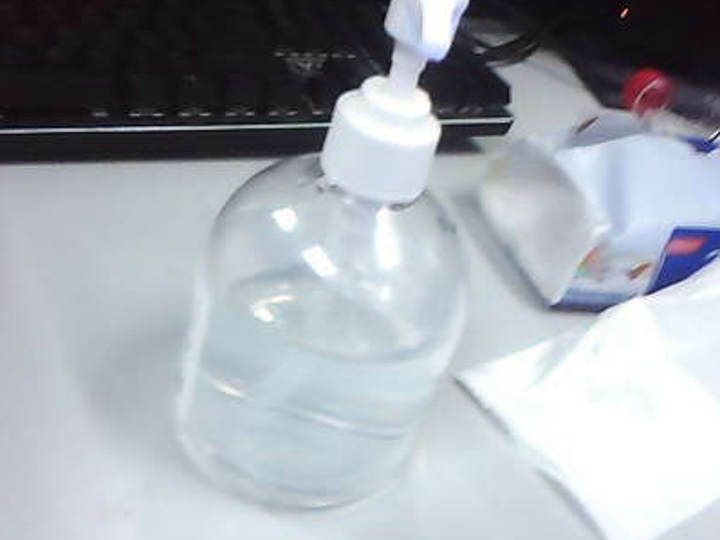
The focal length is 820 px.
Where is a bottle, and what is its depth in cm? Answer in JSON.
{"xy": [331, 284], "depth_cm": 22.2}
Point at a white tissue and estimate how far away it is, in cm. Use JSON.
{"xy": [619, 414], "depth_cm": 35.0}
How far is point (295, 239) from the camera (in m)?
0.223
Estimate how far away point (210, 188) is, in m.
0.400
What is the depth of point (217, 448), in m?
0.249
